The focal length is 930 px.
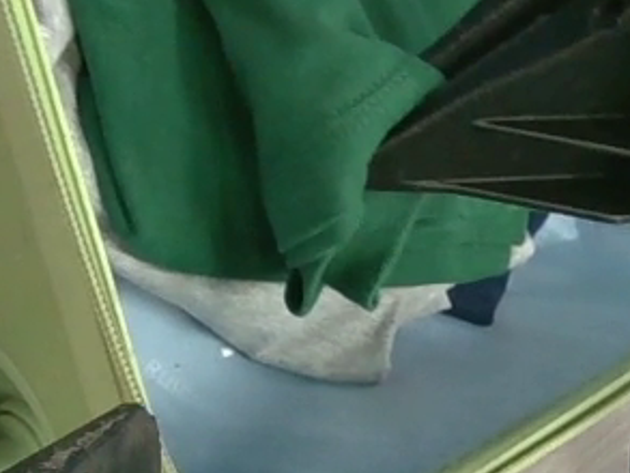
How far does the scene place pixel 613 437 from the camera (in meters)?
0.539

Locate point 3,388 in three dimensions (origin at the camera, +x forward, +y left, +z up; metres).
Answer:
(0.254, 0.083, -0.041)

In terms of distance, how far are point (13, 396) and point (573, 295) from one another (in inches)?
11.21

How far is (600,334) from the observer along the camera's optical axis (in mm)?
397

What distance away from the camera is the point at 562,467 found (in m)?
0.499

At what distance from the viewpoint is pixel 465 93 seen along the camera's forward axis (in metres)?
0.238

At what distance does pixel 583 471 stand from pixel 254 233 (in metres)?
0.323

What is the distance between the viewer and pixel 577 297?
447 mm

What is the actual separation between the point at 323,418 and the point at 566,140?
15.1cm

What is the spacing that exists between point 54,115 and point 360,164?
81 mm

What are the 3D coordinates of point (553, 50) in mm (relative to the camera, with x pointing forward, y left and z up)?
(227, -59, 45)

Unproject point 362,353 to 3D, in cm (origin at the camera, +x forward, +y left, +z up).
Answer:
(36.6, -1.9, -4.7)

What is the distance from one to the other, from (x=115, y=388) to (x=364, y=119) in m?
0.092

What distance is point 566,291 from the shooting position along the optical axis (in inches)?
17.88

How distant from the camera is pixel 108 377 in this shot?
20.2 cm

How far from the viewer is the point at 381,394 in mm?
359

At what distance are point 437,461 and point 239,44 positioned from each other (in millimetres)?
138

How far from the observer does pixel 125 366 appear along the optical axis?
0.196m
